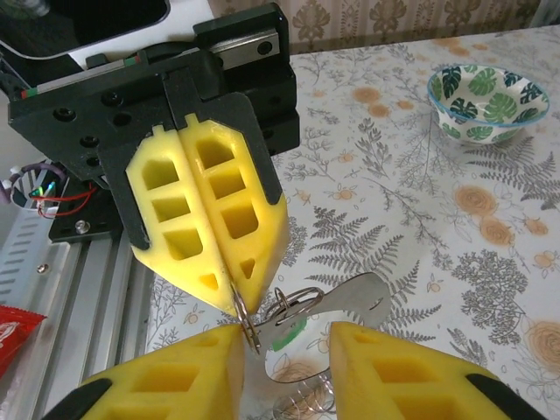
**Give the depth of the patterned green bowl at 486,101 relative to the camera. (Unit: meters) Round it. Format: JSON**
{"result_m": 0.42}

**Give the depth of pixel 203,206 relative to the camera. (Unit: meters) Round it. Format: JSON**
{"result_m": 0.11}

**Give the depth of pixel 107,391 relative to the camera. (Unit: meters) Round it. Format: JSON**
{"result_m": 0.06}

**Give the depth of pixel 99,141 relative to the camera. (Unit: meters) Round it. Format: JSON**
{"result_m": 0.13}

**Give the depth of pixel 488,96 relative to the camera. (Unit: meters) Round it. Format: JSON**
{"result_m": 0.42}

